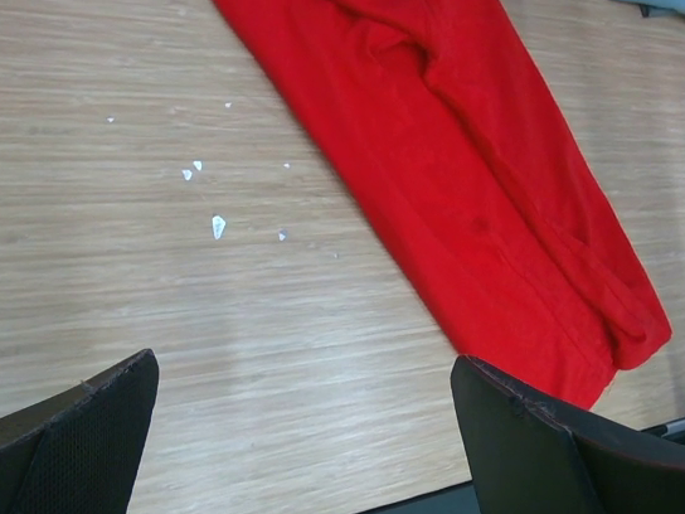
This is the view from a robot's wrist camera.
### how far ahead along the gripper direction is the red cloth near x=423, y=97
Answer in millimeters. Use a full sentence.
Ignoring sideways offset, the red cloth is ahead of the fingertips along the gripper's axis by 315 millimeters.

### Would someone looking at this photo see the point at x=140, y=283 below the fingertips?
No.

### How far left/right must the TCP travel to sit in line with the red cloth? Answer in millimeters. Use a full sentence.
Laterally, the red cloth lies away from the gripper tips by 94 millimeters right.

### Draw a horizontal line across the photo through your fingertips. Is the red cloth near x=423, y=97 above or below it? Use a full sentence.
In the photo, the red cloth near x=423, y=97 is above the fingertips.

